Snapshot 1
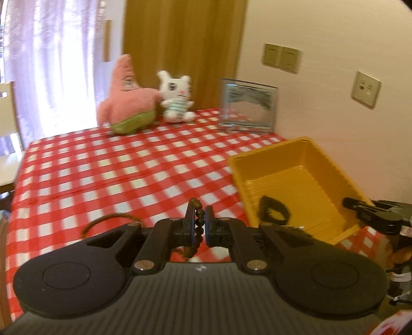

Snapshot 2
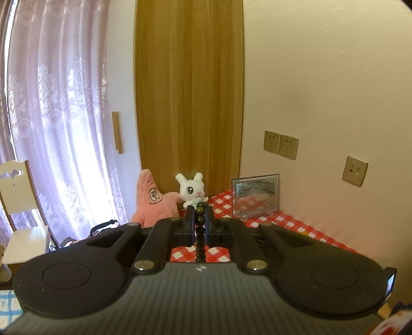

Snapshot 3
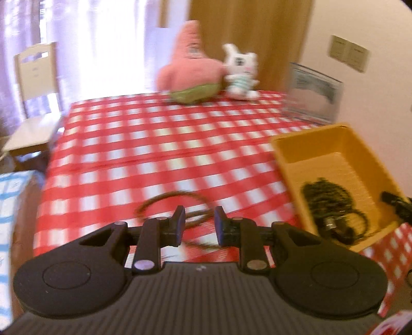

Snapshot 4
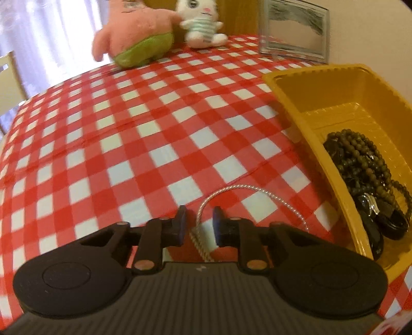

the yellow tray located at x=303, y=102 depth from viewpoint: 25 cm
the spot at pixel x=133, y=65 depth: 38 cm
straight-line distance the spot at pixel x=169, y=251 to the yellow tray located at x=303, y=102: 27 cm
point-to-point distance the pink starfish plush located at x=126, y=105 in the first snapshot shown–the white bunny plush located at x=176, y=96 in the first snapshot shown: 18 cm
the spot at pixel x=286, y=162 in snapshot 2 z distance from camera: 75 cm
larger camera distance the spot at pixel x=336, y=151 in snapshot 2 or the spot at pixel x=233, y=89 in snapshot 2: the spot at pixel x=233, y=89 in snapshot 2
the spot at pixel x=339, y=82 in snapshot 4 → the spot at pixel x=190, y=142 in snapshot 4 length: 26 cm
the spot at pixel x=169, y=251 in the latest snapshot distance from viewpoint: 15 cm
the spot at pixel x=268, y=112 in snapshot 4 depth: 27 cm
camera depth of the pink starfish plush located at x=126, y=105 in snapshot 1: 50 cm
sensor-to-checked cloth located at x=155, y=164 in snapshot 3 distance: 35 cm
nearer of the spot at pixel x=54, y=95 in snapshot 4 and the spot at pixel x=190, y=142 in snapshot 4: the spot at pixel x=190, y=142 in snapshot 4
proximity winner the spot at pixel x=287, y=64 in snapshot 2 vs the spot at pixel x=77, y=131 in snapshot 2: the spot at pixel x=287, y=64 in snapshot 2
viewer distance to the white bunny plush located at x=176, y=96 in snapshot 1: 61 cm
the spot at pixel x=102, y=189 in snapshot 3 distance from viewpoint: 28 cm
